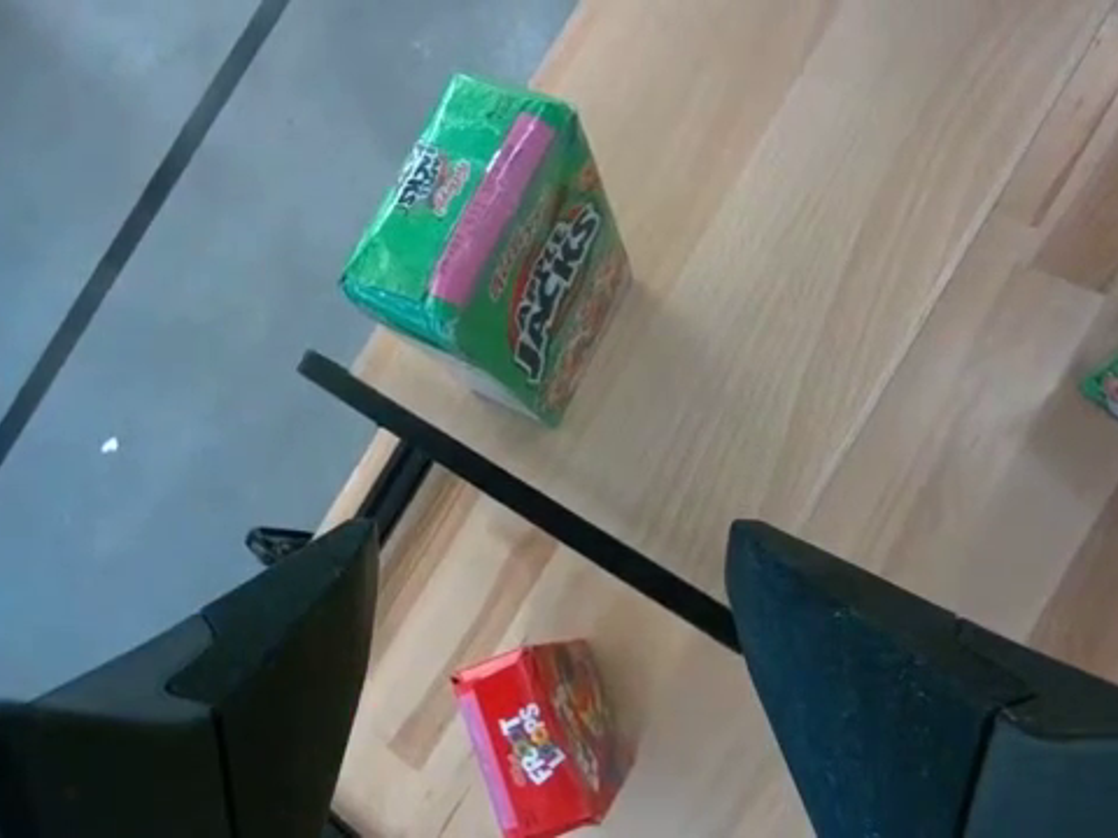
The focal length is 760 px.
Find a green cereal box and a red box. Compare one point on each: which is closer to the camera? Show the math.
Green cereal box: at (485, 268), depth: about 19.9 cm
Red box: at (553, 755), depth: about 30.3 cm
Comparison: 19.9 < 30.3
Answer: green cereal box
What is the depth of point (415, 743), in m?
0.444
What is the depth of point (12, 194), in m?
1.904
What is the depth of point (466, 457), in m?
0.280
